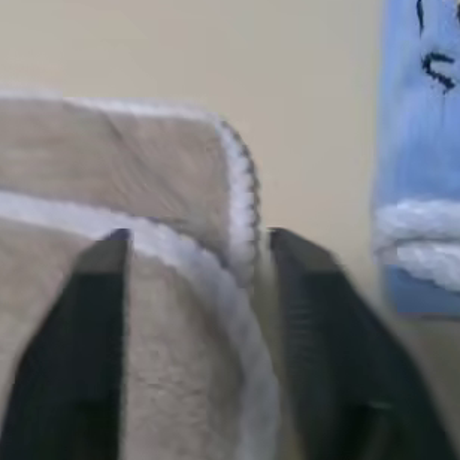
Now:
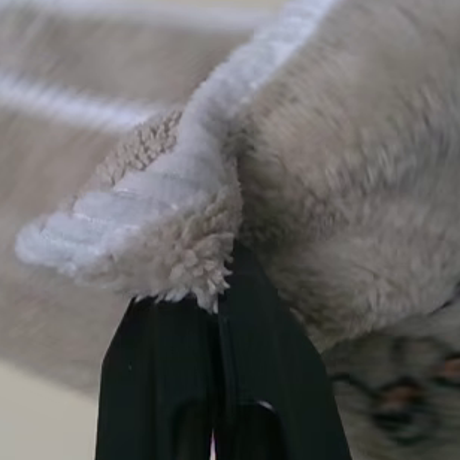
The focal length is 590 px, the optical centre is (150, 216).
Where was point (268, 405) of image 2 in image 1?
on the gripper
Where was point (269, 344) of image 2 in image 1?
on the gripper
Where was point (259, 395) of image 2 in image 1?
on the gripper
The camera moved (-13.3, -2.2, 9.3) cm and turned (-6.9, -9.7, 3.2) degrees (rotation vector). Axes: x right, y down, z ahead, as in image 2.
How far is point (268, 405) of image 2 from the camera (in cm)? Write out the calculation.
Match in image 1: it moves with the camera, so can't triangulate
Depth: about 8.0 cm
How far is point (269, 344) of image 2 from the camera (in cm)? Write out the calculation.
Match in image 1: it moves with the camera, so can't triangulate
Depth: about 9.1 cm
